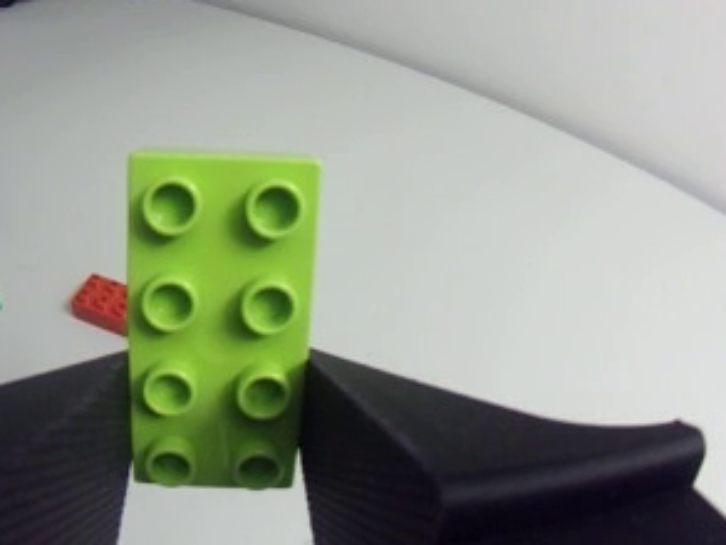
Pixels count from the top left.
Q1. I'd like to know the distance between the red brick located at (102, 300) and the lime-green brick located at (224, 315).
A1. Measured point to point, the red brick located at (102, 300) and the lime-green brick located at (224, 315) are 30.9 centimetres apart.

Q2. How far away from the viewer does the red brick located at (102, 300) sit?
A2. The camera sees the red brick located at (102, 300) at a depth of 36.3 centimetres.

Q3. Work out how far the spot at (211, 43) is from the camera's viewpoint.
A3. In this image, the depth of the spot at (211, 43) is roughly 72.3 centimetres.

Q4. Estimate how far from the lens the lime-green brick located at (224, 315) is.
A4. Seen from the camera, the lime-green brick located at (224, 315) lies at a depth of 9.6 centimetres.

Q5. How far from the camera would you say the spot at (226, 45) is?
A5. The spot at (226, 45) has a depth from the camera of 72.3 centimetres.

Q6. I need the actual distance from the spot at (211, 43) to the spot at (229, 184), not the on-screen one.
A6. The spot at (229, 184) lies at a distance from the spot at (211, 43) of about 72.5 centimetres.

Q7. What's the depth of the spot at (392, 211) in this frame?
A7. Relative to the camera, the spot at (392, 211) sits at a depth of 51.8 centimetres.

